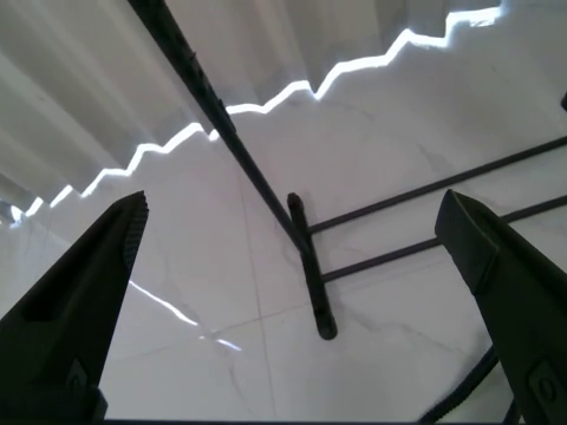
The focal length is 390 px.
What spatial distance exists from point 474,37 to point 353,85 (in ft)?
1.242

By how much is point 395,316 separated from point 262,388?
0.329 metres

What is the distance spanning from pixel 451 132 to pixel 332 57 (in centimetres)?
47.4

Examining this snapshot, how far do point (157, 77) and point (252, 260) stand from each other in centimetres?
66.2

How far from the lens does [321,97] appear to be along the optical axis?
1278 millimetres

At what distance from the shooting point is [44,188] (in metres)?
1.399

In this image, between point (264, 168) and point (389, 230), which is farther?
point (264, 168)

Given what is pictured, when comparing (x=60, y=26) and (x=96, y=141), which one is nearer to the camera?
(x=60, y=26)

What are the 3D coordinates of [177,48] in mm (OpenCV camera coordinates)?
(-139, -215, 500)

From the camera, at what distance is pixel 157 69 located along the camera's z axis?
1.176 m

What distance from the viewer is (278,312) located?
93.3 cm

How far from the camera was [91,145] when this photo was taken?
129.6 centimetres

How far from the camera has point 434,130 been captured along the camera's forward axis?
107.9 centimetres

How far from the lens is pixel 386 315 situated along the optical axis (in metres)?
0.847

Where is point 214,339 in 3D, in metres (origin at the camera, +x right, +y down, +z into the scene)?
(-0.172, 0.315, 0.950)

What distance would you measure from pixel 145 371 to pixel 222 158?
675 mm

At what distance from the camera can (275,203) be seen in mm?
772

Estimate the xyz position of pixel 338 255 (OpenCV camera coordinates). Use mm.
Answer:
(135, 106, 967)

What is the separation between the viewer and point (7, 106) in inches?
43.49

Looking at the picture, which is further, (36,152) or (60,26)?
(36,152)

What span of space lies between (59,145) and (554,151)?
143.5cm
